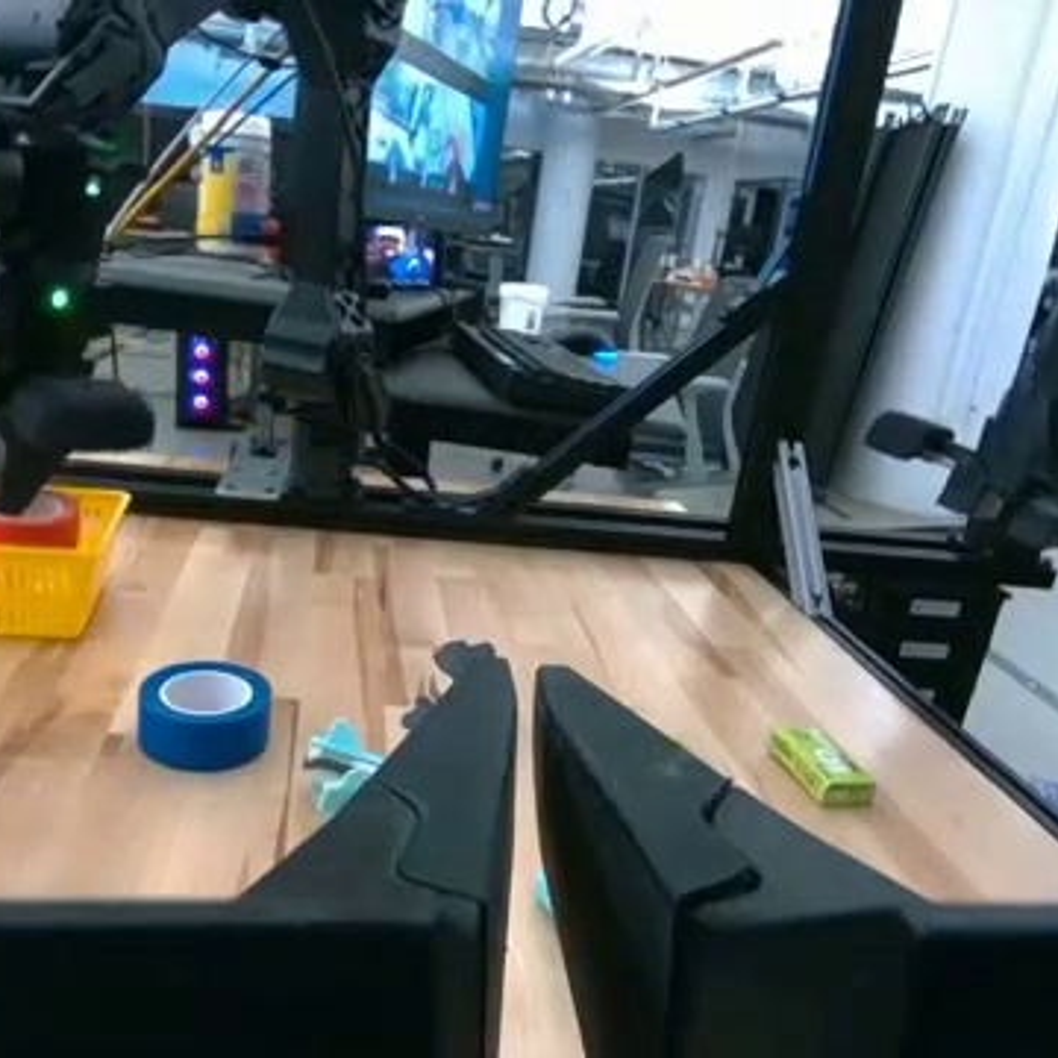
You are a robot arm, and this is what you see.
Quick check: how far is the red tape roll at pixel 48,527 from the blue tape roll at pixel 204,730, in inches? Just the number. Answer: 8.5
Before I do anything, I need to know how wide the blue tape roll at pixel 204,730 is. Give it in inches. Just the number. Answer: 2.6
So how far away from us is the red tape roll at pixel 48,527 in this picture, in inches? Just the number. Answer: 24.2
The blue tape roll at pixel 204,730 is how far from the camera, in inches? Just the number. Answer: 18.9
